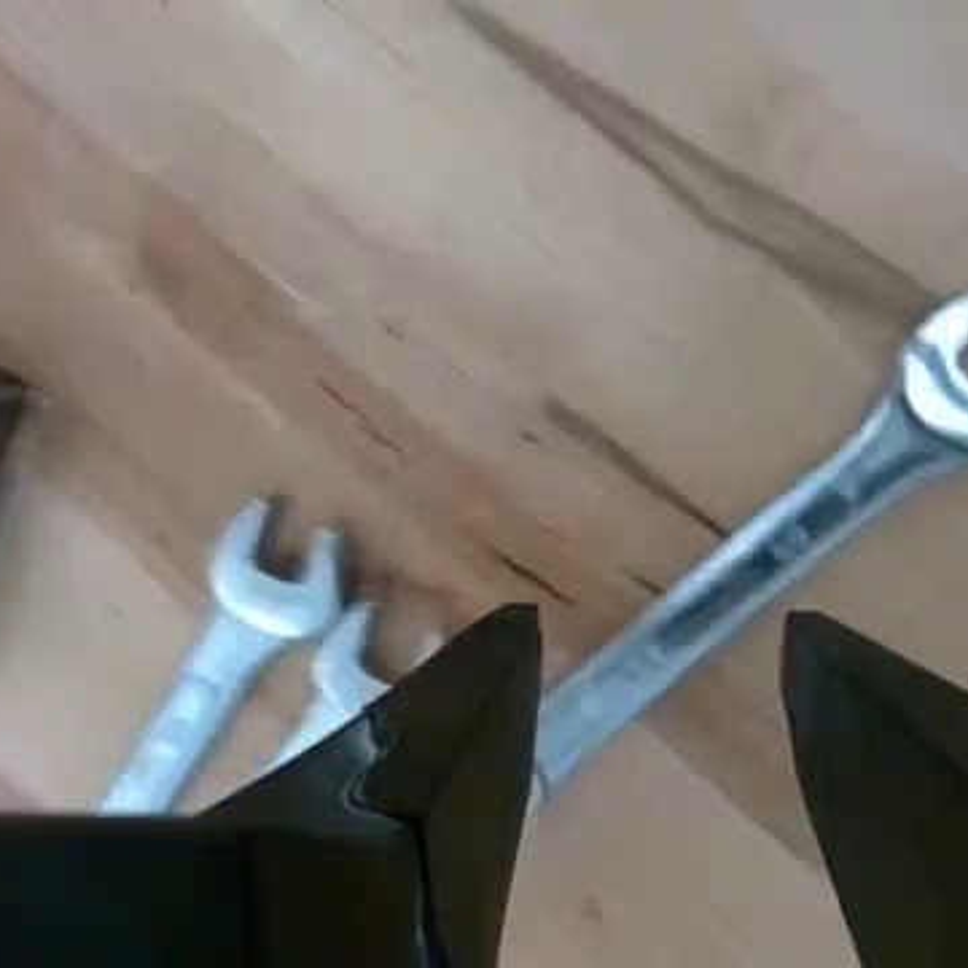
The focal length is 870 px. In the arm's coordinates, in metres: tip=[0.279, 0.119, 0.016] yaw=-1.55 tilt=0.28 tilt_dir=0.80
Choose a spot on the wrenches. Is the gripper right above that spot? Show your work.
Wrenches: pixel (799, 525)
Spot straight below the gripper: (685, 584)
Offset right in the image ≈ 0.017 m
Offset up in the image ≈ 0.010 m
Image right, in the arm's axes = (cos(yaw), sin(yaw)) = (cos(-1.55), sin(-1.55)) = (0.021, -1.000)
Image up, in the arm's axes = (-sin(yaw), cos(yaw)) = (1.000, 0.021)
Move = offset right × image right + offset up × image up = 0.017 × (0.021, -1.000) + 0.010 × (1.000, 0.021) = (0.010, -0.017) m
Goal = tip + move = (0.279, 0.119) + (0.010, -0.017) = (0.289, 0.102) m
Distance to move = √(0.010² + (-0.017)²) = 0.01972 m
Lined up (within 0.02 m)? 0.01972 < 0.02, so yes
